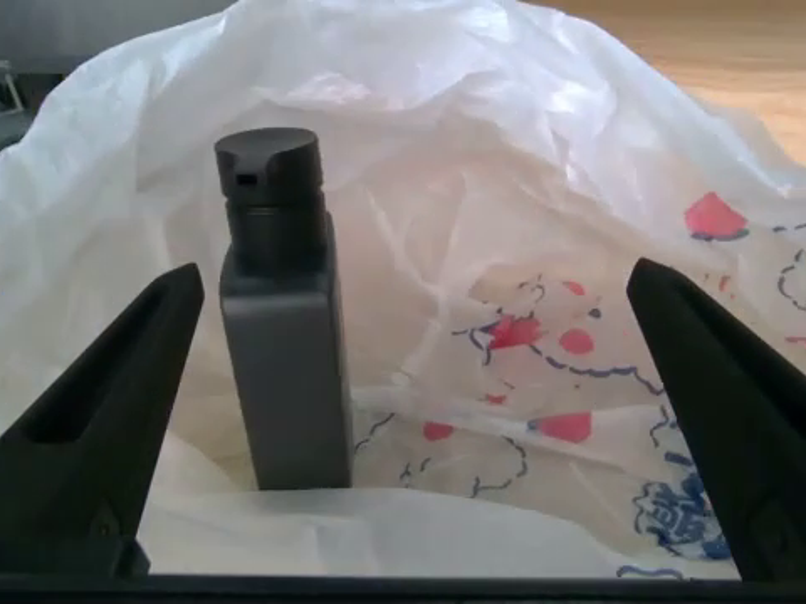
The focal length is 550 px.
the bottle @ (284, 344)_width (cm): 3.3
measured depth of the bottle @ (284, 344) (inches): 6.3
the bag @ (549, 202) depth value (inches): 11.1
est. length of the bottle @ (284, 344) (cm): 12.1
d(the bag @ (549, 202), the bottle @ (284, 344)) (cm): 18.0
